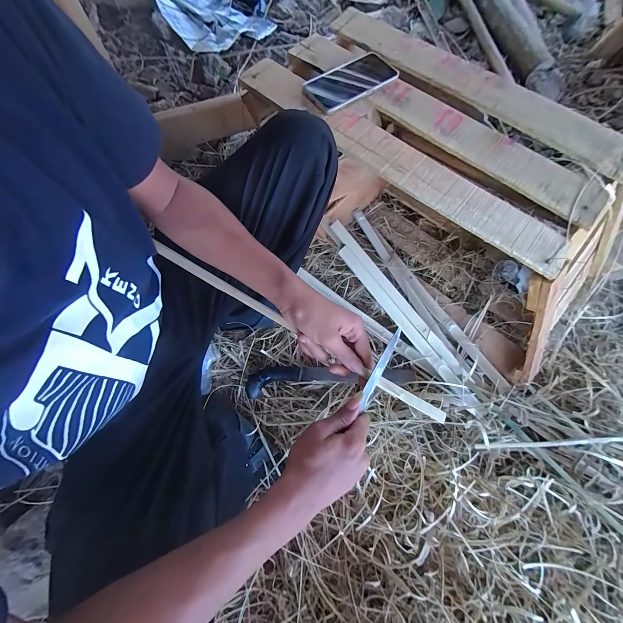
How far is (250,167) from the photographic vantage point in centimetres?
35.8

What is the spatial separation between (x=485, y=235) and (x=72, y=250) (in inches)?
18.42

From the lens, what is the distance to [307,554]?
505mm

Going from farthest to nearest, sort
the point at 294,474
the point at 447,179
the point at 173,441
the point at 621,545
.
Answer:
1. the point at 621,545
2. the point at 447,179
3. the point at 173,441
4. the point at 294,474

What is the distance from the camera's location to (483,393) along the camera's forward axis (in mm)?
608

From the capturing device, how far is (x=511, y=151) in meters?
0.442

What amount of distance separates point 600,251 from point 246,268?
0.690 metres

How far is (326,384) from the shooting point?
621mm

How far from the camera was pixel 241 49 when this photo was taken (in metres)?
0.883

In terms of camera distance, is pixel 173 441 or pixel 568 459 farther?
pixel 568 459

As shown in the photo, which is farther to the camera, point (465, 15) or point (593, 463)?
point (465, 15)

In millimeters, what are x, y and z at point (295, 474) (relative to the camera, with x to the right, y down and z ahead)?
(-16, 171, 284)

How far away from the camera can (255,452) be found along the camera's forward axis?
566mm

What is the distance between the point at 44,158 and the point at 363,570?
0.735 meters

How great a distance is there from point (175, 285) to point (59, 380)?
8.62 inches

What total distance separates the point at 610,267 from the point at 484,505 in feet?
1.891

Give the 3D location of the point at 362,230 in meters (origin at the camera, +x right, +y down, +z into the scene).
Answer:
(0.132, -0.210, 0.703)

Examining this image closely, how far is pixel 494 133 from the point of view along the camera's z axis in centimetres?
45.0

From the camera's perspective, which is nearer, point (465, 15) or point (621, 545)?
point (621, 545)

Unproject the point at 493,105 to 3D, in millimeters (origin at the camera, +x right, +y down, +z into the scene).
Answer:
(312, -353, 461)

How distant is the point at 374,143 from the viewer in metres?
0.441

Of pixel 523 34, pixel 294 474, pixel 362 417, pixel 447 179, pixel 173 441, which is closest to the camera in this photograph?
pixel 294 474

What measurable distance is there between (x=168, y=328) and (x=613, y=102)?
1.480m
